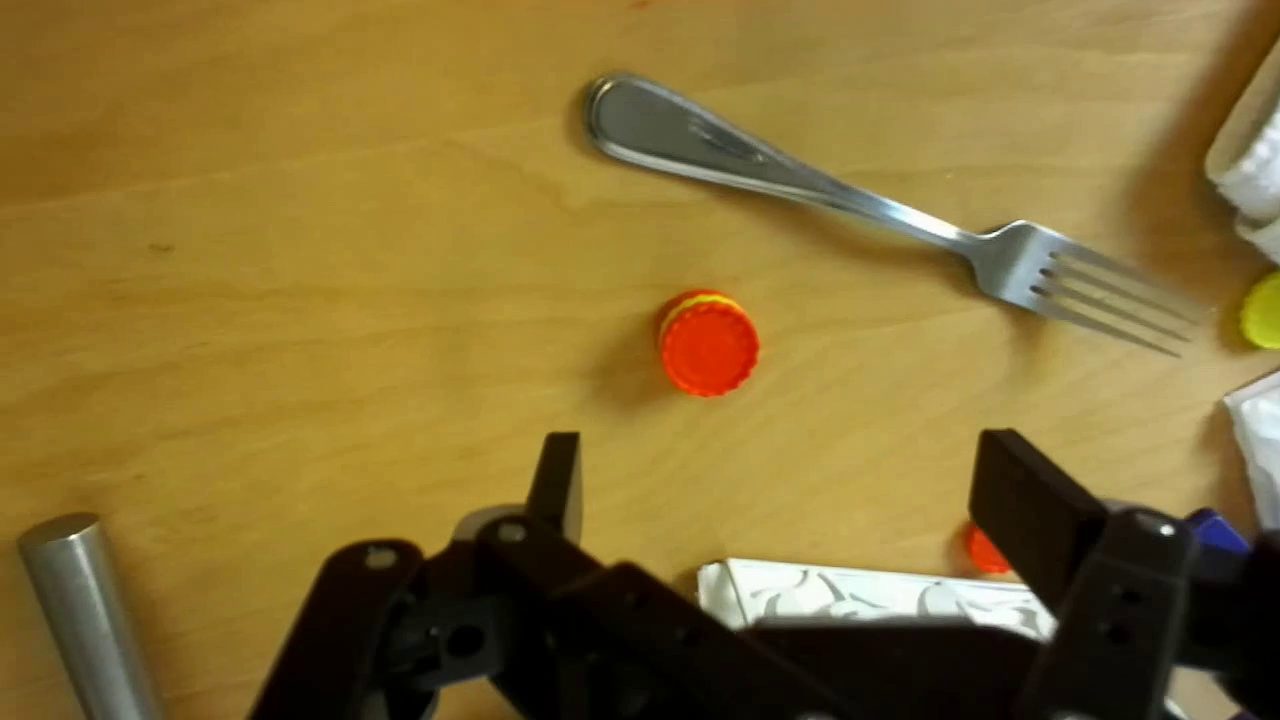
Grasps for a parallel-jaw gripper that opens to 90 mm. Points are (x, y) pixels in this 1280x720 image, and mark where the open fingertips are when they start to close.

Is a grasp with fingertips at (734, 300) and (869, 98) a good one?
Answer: No

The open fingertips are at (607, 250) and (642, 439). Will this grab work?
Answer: No

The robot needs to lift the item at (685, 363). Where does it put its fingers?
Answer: [[632, 372], [773, 297]]

